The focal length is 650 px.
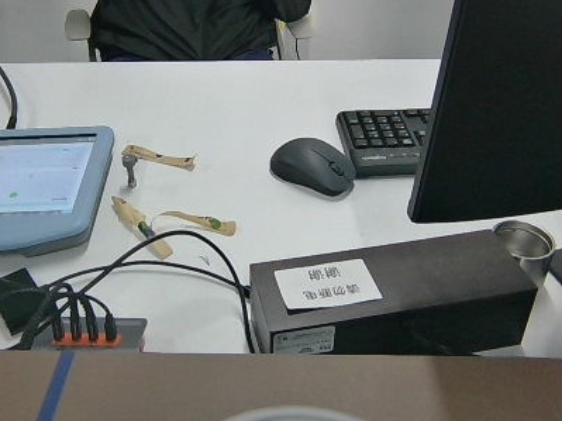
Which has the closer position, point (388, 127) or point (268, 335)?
point (268, 335)

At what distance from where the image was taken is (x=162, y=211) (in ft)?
2.40

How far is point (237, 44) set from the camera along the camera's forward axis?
4.884 feet

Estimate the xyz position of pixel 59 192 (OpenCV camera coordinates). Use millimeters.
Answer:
(-247, -20, 714)

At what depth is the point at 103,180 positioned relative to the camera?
2.462 feet

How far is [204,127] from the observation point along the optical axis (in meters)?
0.88

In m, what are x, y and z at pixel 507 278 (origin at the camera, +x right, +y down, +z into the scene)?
(0.188, 0.056, 0.563)

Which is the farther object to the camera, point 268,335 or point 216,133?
point 216,133

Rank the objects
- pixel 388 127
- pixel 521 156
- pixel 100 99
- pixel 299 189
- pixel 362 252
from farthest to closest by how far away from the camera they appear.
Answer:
pixel 100 99 > pixel 388 127 > pixel 299 189 > pixel 362 252 > pixel 521 156

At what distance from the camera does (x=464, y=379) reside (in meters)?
0.44

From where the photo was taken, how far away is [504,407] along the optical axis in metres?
0.42

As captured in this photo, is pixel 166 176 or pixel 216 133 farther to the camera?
pixel 216 133

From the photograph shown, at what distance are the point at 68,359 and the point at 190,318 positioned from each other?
7.11 inches

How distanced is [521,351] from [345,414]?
0.814 feet

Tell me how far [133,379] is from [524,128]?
1.041ft

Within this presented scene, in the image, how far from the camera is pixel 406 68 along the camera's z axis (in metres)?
1.03

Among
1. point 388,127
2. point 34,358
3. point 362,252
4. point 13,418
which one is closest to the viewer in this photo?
point 13,418

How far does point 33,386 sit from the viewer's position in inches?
16.60

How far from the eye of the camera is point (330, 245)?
69.4 centimetres

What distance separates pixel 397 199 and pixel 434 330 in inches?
9.23

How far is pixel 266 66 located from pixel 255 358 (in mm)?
671

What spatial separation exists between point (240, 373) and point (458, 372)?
142mm

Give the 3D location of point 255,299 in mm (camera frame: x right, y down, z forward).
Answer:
(-22, 75, 557)
